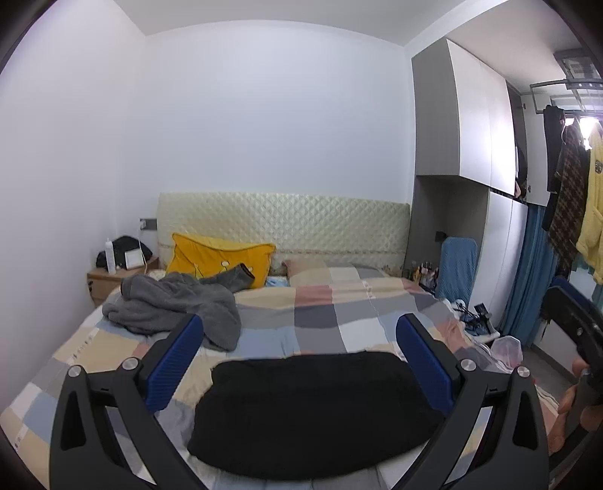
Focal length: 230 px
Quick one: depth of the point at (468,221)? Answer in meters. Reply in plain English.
Looking through the camera, the point at (468,221) is about 1.368 meters away.
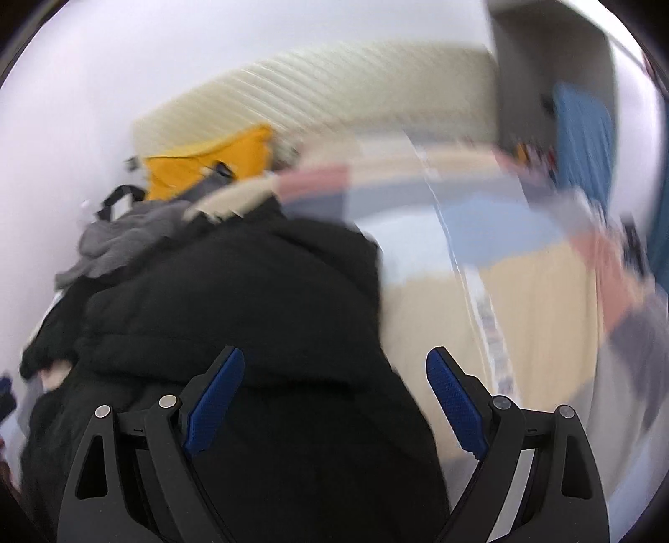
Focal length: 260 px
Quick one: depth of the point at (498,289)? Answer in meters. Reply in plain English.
Looking through the camera, the point at (498,289) is about 0.293 meters away.
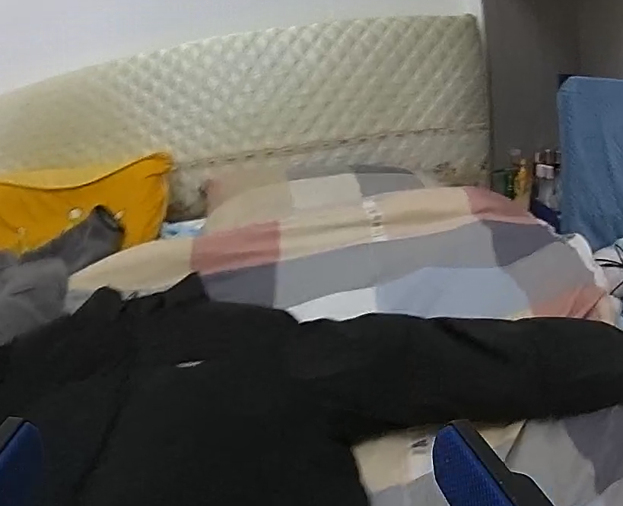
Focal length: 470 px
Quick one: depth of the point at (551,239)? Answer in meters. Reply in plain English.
Looking through the camera, the point at (551,239) is about 0.918 meters away.
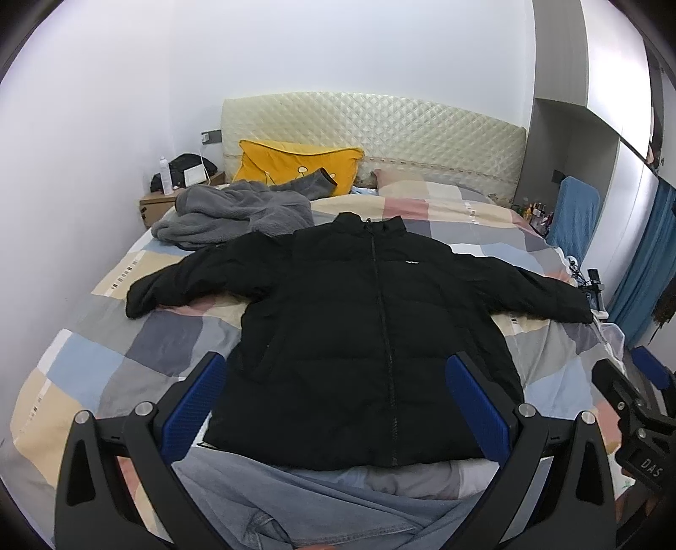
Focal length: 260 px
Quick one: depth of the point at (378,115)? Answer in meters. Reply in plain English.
Looking through the camera, the point at (378,115) is about 1.130 meters away.
